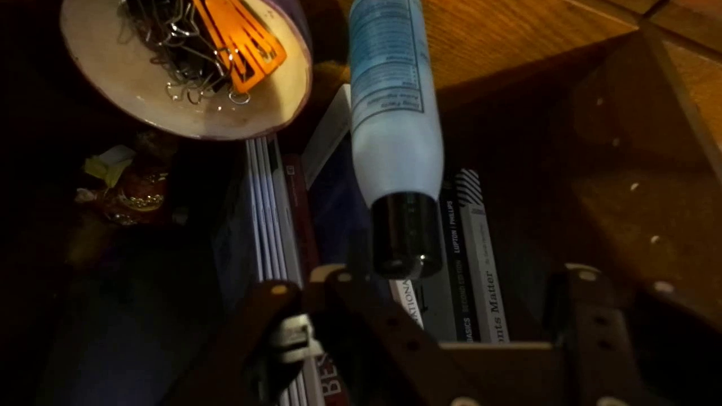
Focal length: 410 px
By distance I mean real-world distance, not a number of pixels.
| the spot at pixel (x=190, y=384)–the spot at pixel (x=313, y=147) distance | 259 millimeters. |
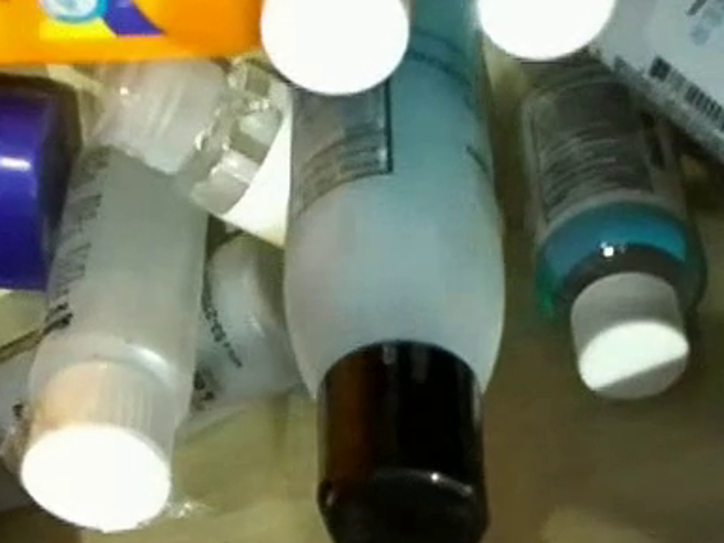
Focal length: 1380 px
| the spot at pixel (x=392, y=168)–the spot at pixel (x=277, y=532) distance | 118 millimeters. |
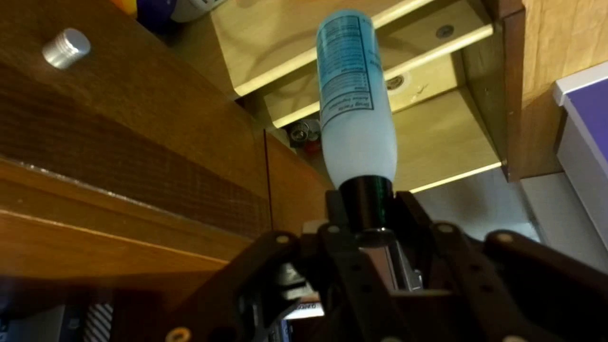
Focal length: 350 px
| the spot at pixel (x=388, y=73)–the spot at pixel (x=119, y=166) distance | 241 millimeters. |
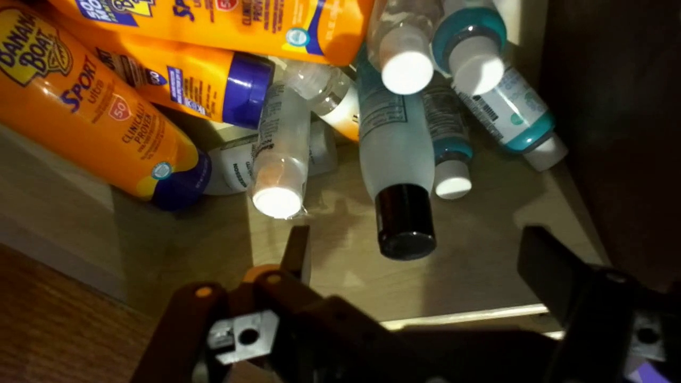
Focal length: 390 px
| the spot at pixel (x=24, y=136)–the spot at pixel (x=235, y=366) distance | 167 millimeters. |
